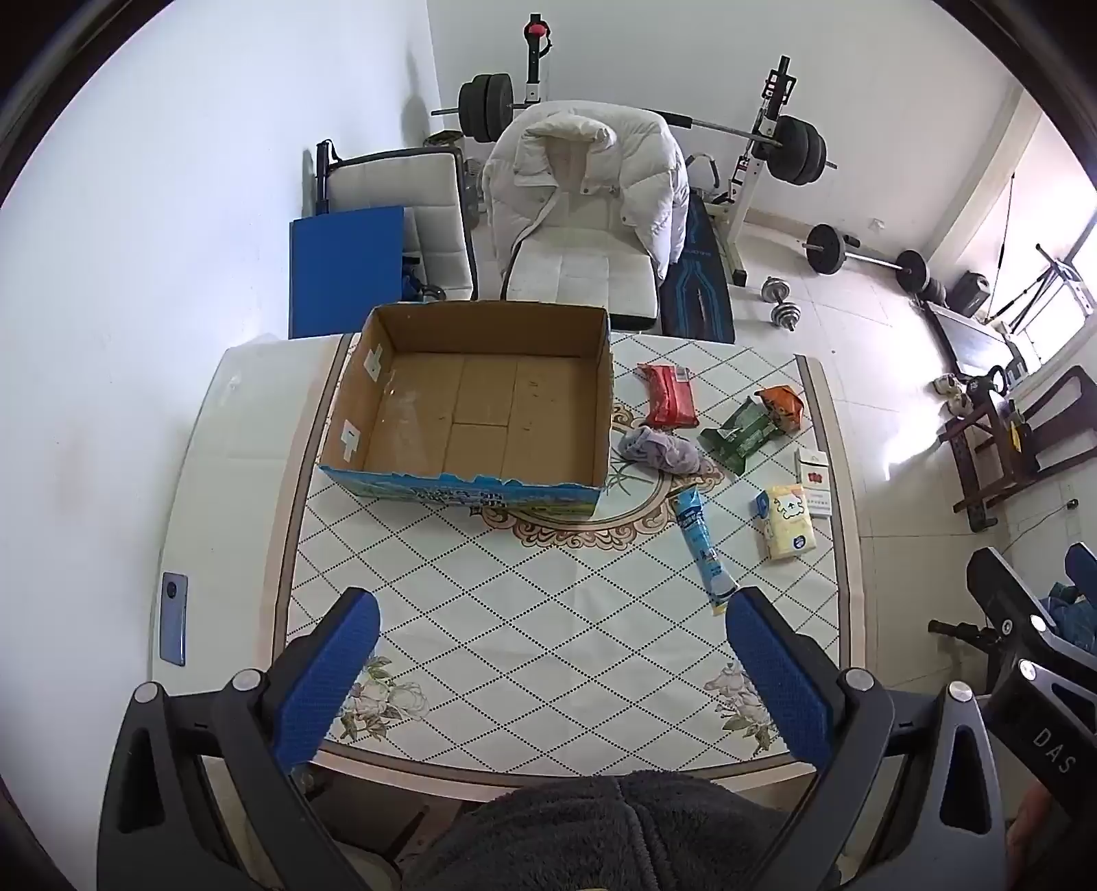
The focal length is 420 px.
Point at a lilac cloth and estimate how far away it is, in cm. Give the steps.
Pixel: (668, 453)
Edge pixels: (622, 438), (699, 462)
Apparent size = sqrt((699 - 622)^2 + (462 - 438)^2) = 81 px
Physical size: about 11.2 cm
Distance from the camera = focal length * physical size / apparent size = 420 * 11.2 / 81 = 58.1 cm
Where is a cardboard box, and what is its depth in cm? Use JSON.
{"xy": [485, 404], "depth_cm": 60.1}
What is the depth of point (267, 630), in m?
0.464
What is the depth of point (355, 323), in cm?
93.6
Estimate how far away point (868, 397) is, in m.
1.509
